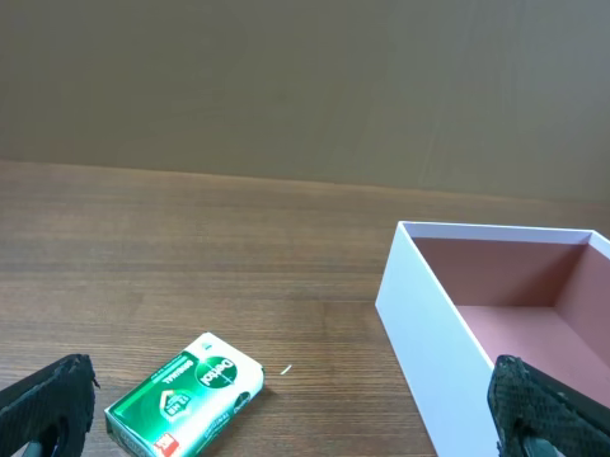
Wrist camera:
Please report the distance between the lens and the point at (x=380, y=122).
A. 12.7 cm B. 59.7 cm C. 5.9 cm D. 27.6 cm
B
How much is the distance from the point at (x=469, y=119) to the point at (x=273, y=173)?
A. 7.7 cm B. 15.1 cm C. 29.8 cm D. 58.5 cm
C
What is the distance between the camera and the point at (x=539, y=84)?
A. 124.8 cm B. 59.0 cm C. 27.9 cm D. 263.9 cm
B
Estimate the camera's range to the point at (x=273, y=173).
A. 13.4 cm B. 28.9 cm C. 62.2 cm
C
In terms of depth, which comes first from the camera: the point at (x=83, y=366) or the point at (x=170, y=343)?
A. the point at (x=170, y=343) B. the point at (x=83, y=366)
B
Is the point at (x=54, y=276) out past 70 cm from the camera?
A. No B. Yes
A
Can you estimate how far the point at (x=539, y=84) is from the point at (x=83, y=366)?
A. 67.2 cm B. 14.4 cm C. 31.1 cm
A
